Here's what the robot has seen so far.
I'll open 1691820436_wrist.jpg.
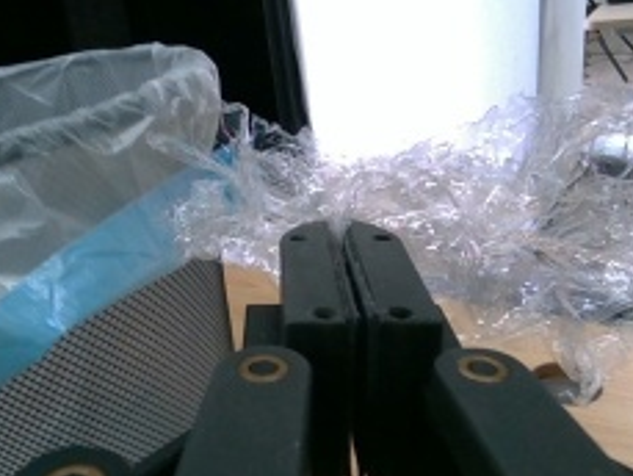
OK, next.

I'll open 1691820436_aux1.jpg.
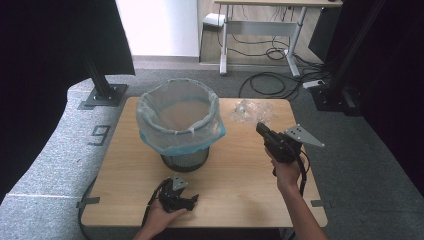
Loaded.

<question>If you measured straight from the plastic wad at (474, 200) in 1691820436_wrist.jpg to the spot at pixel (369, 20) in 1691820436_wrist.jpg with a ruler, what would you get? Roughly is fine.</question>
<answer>167 centimetres</answer>
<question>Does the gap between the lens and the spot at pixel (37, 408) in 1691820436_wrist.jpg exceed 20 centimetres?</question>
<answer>yes</answer>
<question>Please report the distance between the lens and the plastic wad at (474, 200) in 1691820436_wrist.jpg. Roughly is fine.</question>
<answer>14 centimetres</answer>
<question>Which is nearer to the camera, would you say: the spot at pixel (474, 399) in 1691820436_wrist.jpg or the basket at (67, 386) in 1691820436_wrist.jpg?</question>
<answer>the spot at pixel (474, 399) in 1691820436_wrist.jpg</answer>
